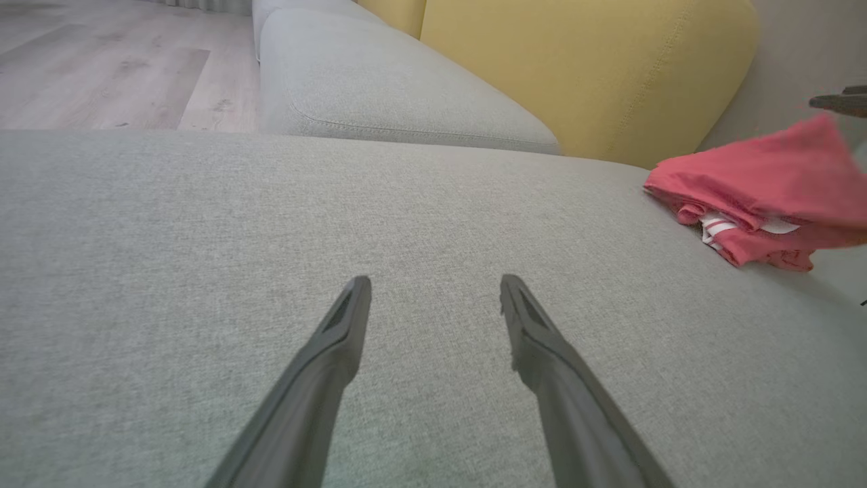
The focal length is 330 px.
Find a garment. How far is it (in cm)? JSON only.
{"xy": [765, 196], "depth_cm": 30.8}
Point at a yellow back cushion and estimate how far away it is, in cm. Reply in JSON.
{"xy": [576, 68], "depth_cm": 69.2}
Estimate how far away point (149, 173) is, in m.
0.209
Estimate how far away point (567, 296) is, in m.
0.206
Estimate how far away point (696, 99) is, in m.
0.628
